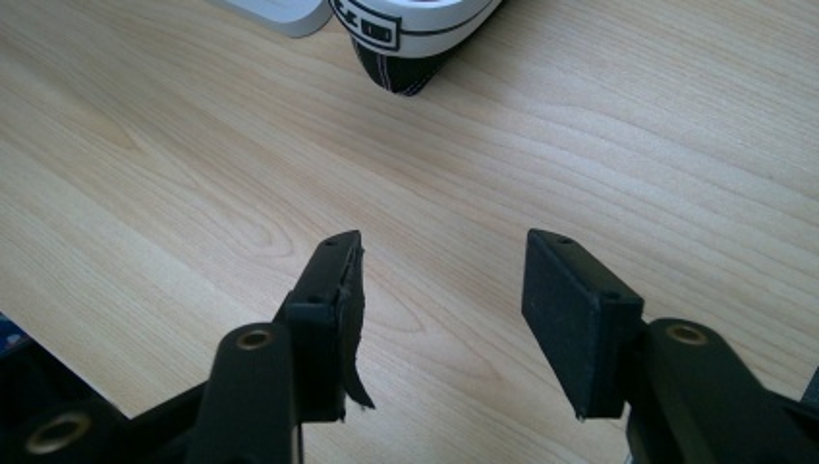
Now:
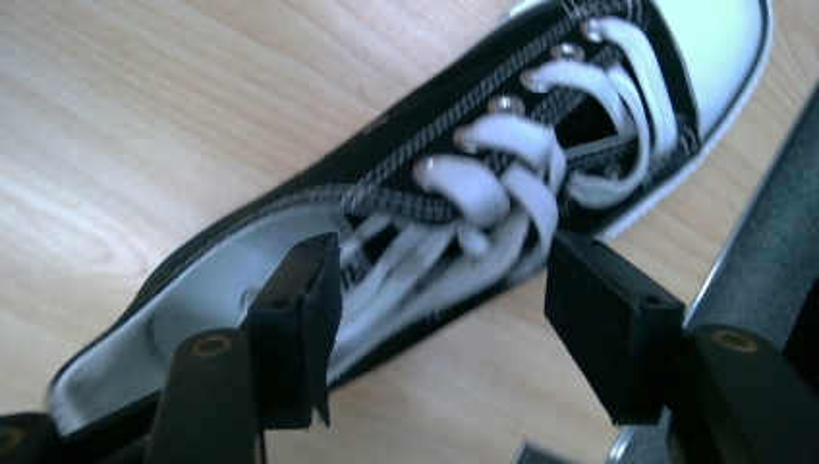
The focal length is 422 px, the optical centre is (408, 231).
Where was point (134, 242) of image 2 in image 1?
[287, 231]
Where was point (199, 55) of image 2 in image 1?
[339, 96]
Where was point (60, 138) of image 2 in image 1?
[251, 161]
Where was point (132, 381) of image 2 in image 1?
hidden
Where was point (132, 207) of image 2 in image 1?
[288, 206]
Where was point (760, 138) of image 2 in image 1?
out of view
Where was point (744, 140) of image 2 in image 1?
out of view
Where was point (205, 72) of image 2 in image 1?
[343, 107]
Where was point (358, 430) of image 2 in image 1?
[456, 407]
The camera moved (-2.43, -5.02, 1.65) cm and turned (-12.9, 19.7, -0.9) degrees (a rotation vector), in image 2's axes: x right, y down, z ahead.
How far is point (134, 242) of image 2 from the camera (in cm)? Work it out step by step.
Match in image 1: (287, 231)
Lens distortion: small
Without the rotation = (287, 231) rotated by (12.9, -19.7, 0.9) degrees = (98, 120)
Parallax in y = 120 - 242 = -122 px
Pixels from centre = 120 - 231 = -111 px
Depth = (focal length * move down - pixels from centre * move ahead) / parallax = (422 * (-5.02) - (-111) * 1.65) / (-122) = (-2118.44 - (-183.15)) / (-122) = -1935.29 / (-122) = 15.9 cm
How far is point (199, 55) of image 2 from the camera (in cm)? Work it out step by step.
Match in image 1: (339, 96)
Lens distortion: small
Without the rotation = (339, 96) rotated by (12.9, -19.7, 0.9) degrees = (158, -51)
Parallax in y = -51 - 55 = -106 px
Pixels from centre = -51 - 231 = -282 px
Depth = (focal length * move down - pixels from centre * move ahead) / parallax = (422 * (-5.02) - (-282) * 1.65) / (-106) = (-2118.44 - (-465.3)) / (-106) = -1653.14 / (-106) = 15.6 cm
